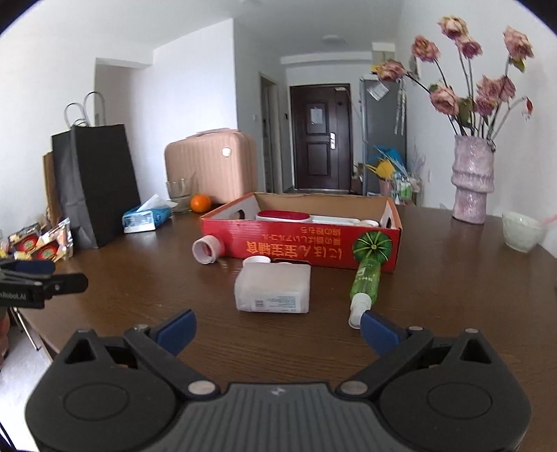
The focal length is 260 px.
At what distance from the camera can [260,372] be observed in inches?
8.41

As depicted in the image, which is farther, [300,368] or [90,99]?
[90,99]

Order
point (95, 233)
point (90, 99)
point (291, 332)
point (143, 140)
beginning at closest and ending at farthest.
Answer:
point (291, 332)
point (95, 233)
point (90, 99)
point (143, 140)

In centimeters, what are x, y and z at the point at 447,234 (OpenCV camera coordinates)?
(38.0, -3.7, 49.7)

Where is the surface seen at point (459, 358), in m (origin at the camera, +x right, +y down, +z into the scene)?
(0.057, 0.034, 0.063)

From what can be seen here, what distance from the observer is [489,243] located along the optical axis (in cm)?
43.5

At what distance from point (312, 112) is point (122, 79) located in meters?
3.495

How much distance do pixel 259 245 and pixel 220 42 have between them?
3288 mm

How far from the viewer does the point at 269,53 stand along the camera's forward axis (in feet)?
11.020

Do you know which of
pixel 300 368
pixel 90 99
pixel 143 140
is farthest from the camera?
pixel 143 140

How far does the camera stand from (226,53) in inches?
94.59

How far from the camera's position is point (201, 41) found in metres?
2.389

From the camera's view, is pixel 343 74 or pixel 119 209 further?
pixel 343 74

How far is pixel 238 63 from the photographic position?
2.551m

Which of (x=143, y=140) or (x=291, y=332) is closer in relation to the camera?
(x=291, y=332)

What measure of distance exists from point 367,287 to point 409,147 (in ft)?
9.434

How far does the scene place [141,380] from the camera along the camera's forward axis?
55 mm

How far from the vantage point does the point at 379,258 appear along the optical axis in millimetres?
354

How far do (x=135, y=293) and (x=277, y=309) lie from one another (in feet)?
0.731

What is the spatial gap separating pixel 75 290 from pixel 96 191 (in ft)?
1.596

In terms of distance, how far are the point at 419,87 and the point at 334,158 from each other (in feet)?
9.756

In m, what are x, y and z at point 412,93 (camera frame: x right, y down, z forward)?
(1.386, -1.660, 2.074)

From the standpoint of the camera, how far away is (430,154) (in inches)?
66.21
